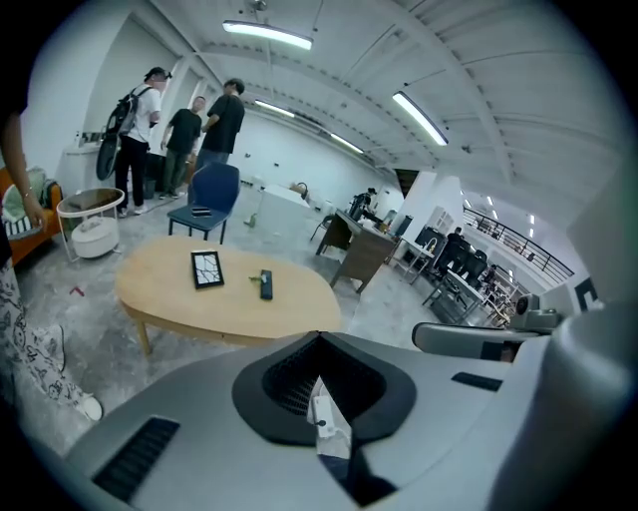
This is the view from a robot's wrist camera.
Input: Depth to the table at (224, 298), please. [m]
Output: 0.49 m
